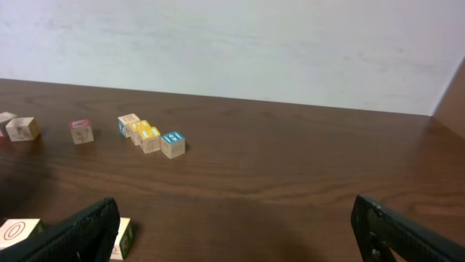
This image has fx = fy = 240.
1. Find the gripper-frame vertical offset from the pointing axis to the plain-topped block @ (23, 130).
3.4 inches down
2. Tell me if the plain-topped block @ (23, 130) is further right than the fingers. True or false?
false
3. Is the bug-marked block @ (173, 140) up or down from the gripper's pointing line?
down
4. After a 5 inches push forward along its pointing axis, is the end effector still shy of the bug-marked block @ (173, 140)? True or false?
true
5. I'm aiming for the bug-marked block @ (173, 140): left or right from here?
left
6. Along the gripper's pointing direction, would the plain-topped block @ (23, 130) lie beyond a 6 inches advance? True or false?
true
